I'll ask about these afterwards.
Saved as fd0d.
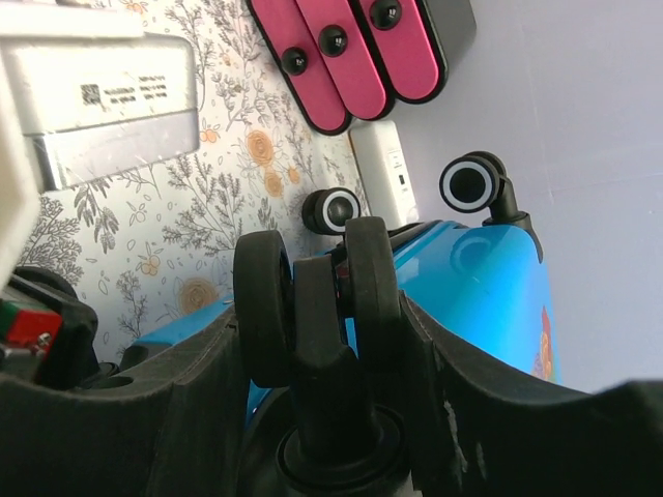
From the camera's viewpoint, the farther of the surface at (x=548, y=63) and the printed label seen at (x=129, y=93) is the surface at (x=548, y=63).
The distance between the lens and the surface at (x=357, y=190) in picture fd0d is 59.2 centimeters.
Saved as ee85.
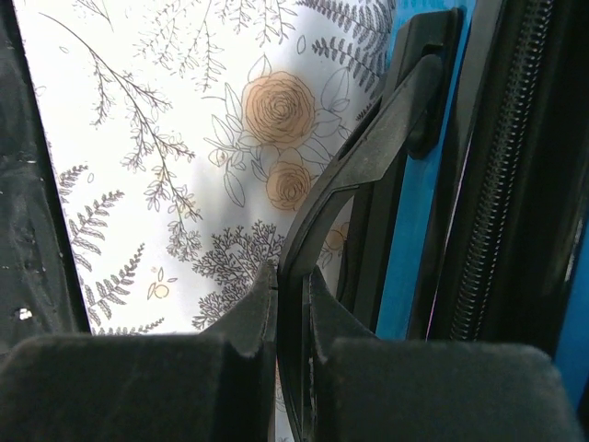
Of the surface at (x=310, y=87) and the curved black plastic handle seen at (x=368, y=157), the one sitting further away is the surface at (x=310, y=87).
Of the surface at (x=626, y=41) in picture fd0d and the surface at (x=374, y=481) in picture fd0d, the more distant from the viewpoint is the surface at (x=626, y=41) in picture fd0d.
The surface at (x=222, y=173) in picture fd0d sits 39.5 centimeters from the camera.
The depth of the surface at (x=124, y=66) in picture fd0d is 7.6 centimeters.
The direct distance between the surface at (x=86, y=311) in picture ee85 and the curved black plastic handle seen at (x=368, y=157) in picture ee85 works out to 16.6 centimeters.
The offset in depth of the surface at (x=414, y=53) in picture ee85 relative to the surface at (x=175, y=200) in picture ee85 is -6.2 centimeters.
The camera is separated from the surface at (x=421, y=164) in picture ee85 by 13.8 centimeters.
